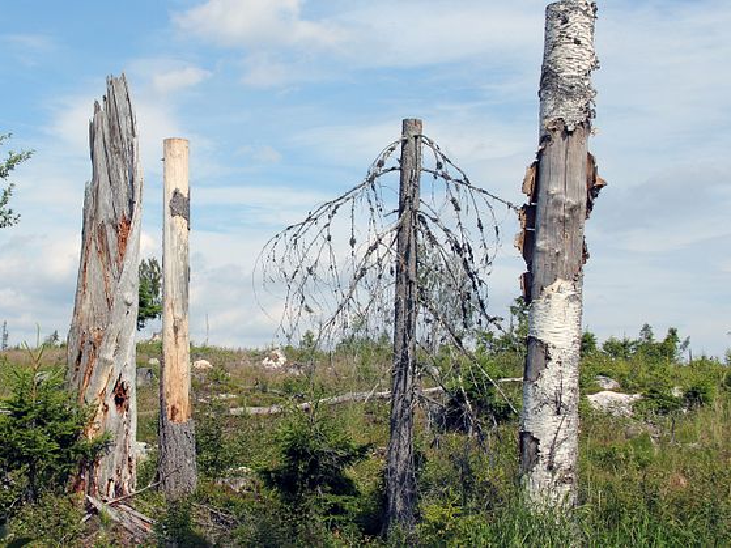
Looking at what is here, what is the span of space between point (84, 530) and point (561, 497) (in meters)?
5.72

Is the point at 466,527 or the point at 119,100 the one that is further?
the point at 119,100

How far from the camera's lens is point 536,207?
6.84m

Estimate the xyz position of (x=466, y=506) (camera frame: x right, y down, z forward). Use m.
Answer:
(0.79, 1.84, 6.98)

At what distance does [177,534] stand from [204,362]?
43.1ft

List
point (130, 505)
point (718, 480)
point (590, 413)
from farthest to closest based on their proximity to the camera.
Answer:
point (590, 413)
point (130, 505)
point (718, 480)

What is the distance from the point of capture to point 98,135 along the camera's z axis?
12.0 metres

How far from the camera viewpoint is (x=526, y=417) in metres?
6.78

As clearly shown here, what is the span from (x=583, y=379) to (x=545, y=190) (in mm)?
10819

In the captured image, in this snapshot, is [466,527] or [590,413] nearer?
[466,527]

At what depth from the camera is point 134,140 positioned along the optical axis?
464 inches

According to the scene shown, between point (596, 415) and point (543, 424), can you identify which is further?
point (596, 415)

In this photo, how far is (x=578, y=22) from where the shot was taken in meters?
6.89

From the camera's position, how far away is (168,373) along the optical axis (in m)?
11.3

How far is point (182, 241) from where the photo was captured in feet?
37.7

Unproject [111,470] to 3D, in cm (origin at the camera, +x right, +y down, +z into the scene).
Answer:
(-318, 246, 1087)

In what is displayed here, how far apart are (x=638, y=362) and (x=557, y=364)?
44.5ft

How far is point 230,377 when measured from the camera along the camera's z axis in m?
20.0

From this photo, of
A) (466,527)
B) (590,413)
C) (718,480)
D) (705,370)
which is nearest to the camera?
(466,527)

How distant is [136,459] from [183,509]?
277 cm

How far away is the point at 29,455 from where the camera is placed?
32.1 feet

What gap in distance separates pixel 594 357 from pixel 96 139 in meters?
12.3

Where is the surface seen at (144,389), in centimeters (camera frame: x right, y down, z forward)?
(-482, 251, 1893)
